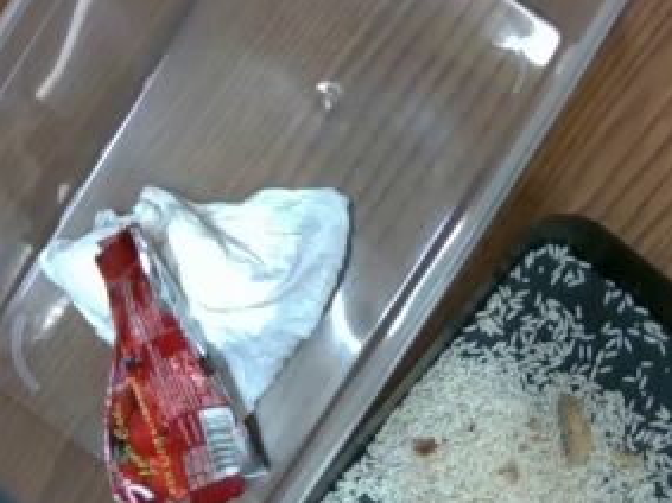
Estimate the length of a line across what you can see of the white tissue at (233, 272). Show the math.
Physical size ≈ 11.3 cm
Edge pixels: (104, 211), (320, 314)
Apparent size = √((320 − 104)² + (314 − 211)²) = 239 px
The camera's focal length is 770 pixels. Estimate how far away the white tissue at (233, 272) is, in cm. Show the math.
Depth = focal length × physical size / apparent size = 770 × 11.3 / 239 = 36.4 cm
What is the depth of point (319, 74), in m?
0.368
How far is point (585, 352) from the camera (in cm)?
35.1
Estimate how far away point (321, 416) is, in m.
0.363
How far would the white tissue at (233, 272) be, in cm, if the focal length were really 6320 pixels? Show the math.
Depth = focal length × physical size / apparent size = 6320 × 11.3 / 239 = 298.8 cm
